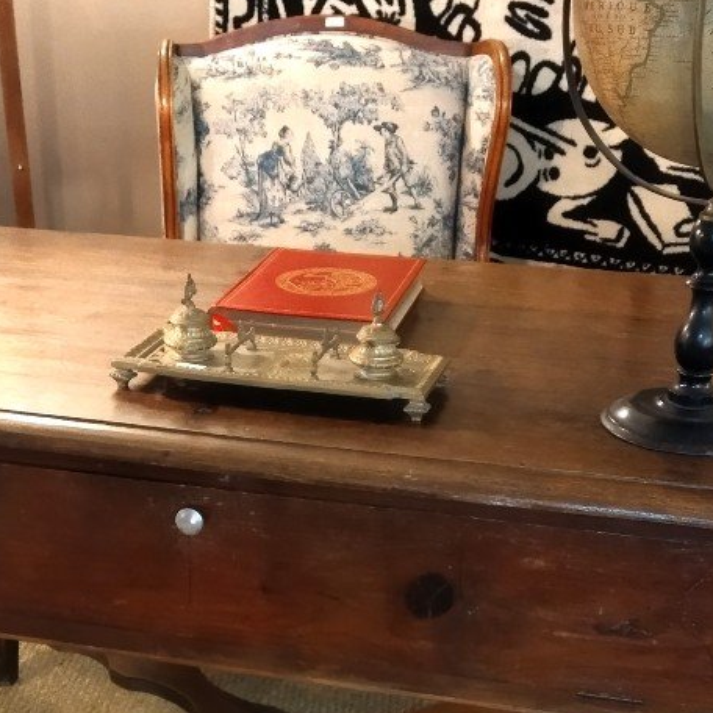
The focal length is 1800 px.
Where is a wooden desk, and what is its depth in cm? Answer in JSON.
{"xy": [297, 555], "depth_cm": 178.3}
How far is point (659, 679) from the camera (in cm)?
174.1
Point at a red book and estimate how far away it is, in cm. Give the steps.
Location: (321, 291)
Edge pixels: (214, 302), (421, 282)
Apparent size = sqrt((421 - 214)**2 + (302 - 282)**2) = 208 px
Physical size ~ 23.2 cm
Distance from the camera = focal length * physical size / apparent size = 1800 * 23.2 / 208 = 200.8 cm
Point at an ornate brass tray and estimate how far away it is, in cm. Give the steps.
Location: (288, 360)
Edge pixels: (114, 360), (441, 376)
Apparent size = sqrt((441 - 114)**2 + (376 - 360)**2) = 327 px
Physical size ~ 33.4 cm
Distance from the camera = focal length * physical size / apparent size = 1800 * 33.4 / 327 = 183.9 cm
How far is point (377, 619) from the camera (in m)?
1.791
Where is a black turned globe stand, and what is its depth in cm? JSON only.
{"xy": [696, 365], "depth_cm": 174.3}
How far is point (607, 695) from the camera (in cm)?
176.5
